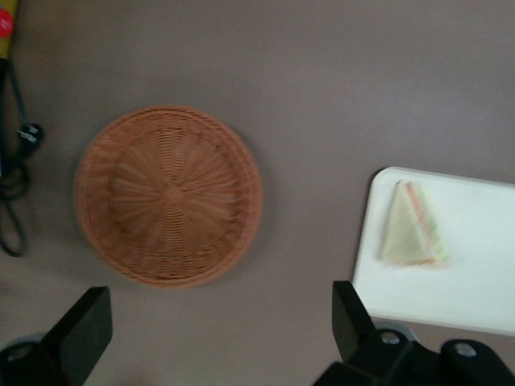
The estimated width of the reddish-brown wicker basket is 12 in.
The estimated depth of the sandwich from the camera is 26 in.
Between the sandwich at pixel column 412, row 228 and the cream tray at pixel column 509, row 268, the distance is 8 in.
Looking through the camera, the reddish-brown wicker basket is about 25 in away.
